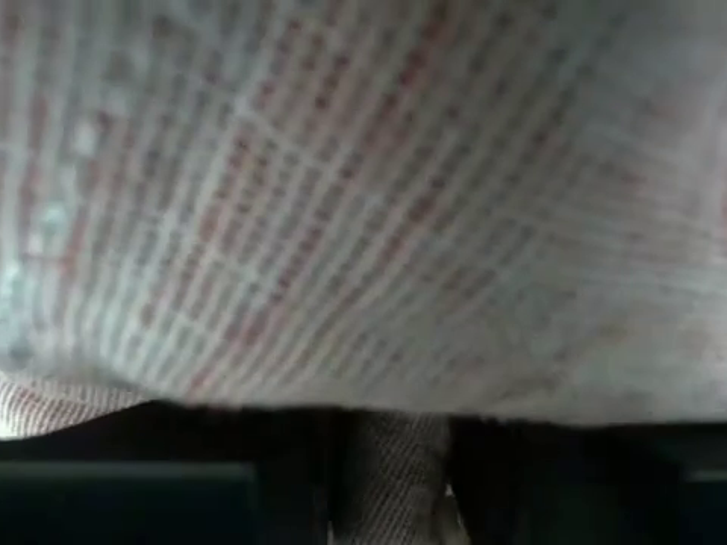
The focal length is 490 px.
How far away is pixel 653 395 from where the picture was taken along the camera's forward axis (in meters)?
0.057

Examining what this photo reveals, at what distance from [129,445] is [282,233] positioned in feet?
0.077

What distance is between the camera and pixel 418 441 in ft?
0.280

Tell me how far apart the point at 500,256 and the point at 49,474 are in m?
0.044

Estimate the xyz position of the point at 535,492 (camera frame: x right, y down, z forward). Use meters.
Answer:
(0.022, 0.028, 0.062)

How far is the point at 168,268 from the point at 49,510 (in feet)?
0.074

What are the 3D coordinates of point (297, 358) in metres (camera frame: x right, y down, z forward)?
(-0.007, 0.009, 0.054)

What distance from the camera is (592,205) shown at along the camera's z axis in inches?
1.96

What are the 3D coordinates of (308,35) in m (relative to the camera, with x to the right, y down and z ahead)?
(-0.005, -0.019, 0.040)

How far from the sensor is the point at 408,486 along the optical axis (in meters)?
0.087

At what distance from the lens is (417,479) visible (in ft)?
0.285

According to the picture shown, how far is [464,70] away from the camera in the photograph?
0.042 m

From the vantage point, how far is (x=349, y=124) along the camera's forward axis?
43 mm

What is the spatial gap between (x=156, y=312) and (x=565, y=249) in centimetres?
4.3

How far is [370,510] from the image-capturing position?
87mm

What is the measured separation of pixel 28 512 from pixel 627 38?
6.3 cm

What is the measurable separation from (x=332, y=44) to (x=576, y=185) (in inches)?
1.05

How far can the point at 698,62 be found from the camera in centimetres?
4.7
